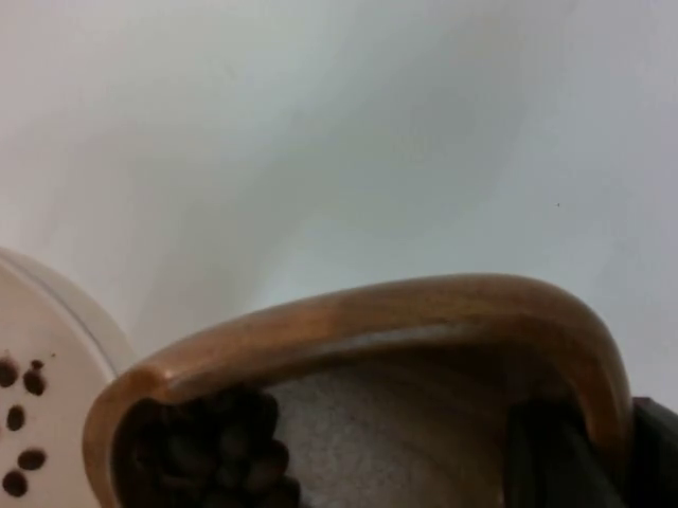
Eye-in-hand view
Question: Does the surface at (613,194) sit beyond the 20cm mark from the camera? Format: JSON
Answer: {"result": true}

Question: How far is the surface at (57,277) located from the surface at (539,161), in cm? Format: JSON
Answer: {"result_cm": 24.6}

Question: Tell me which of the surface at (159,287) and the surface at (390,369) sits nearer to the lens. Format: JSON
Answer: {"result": "surface at (390,369)"}

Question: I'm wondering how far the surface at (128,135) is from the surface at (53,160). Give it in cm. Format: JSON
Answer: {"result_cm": 4.0}

